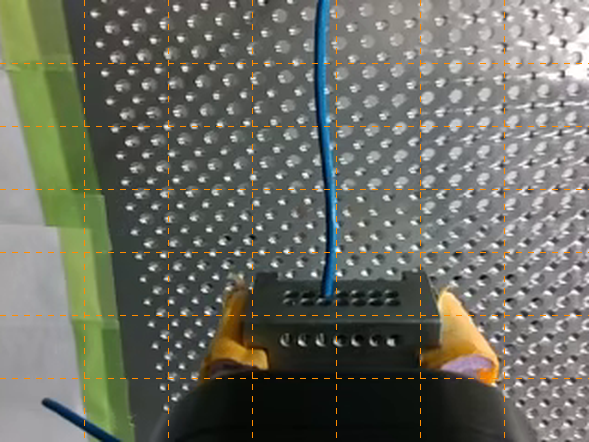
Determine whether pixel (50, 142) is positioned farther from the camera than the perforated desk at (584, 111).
Yes.
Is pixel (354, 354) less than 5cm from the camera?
No.
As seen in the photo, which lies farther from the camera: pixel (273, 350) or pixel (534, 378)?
pixel (534, 378)
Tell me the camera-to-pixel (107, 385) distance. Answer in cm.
49.2
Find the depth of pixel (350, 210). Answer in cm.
42.2
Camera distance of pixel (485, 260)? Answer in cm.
41.7
